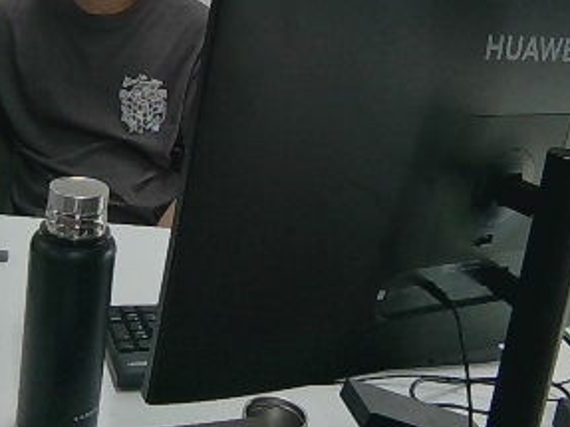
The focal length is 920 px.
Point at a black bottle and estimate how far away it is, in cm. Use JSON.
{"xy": [72, 247], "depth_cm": 73.8}
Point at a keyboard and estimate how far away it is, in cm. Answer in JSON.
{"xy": [130, 326], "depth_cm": 96.2}
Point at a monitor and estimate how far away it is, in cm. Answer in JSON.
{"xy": [376, 94], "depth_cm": 61.0}
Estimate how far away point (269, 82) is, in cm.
56.5
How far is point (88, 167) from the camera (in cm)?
153.9
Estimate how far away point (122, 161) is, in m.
1.550
